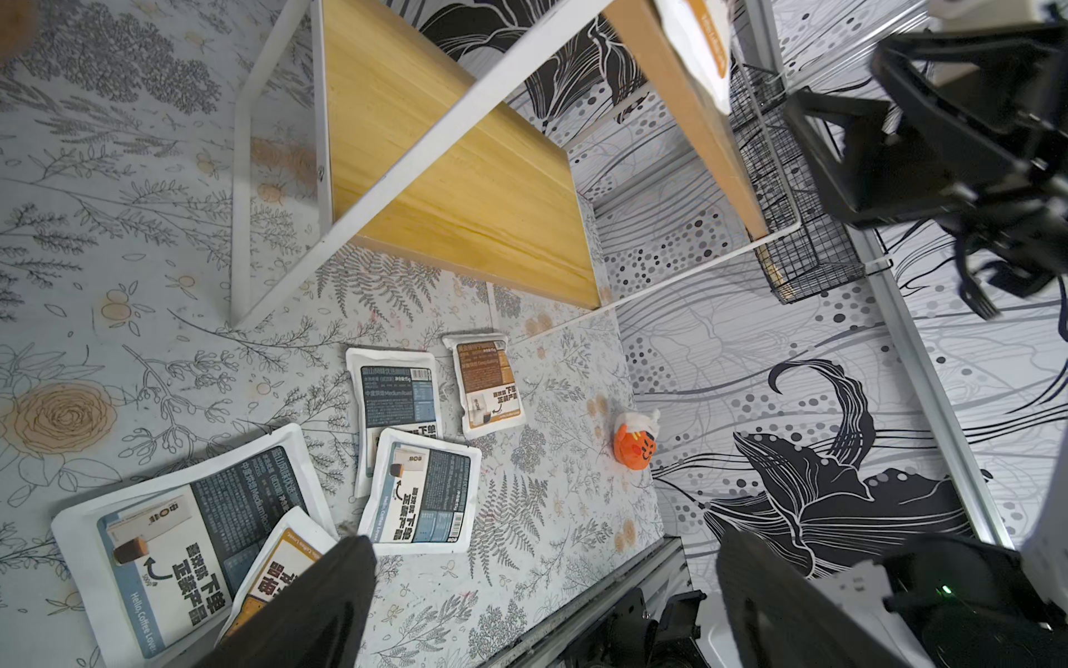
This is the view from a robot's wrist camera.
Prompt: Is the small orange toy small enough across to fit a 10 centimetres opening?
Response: Yes

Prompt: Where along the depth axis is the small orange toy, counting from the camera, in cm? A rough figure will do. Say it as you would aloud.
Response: Sixty-five centimetres

